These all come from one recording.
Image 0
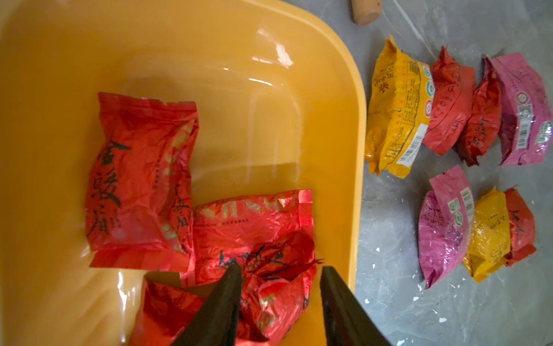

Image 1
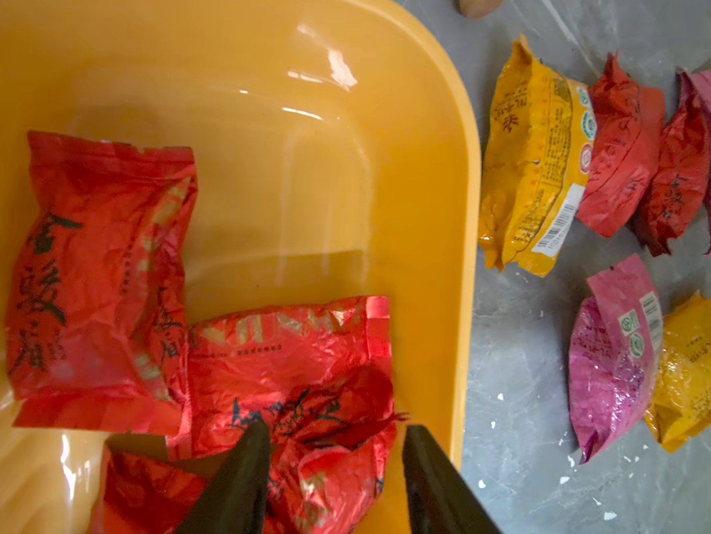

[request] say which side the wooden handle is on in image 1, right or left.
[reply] right
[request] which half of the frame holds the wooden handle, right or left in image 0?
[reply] right
